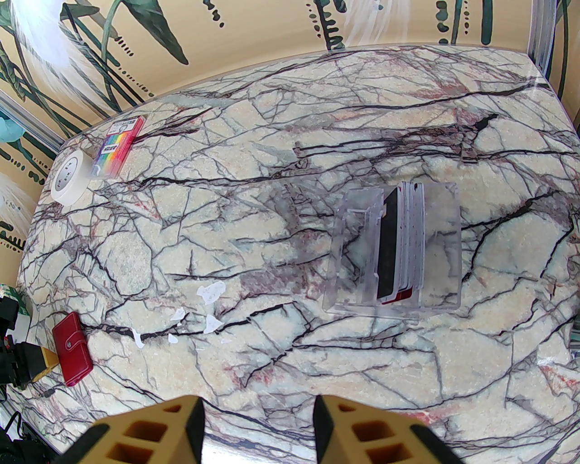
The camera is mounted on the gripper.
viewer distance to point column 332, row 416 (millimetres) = 69
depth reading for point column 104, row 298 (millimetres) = 392
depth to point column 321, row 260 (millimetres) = 295
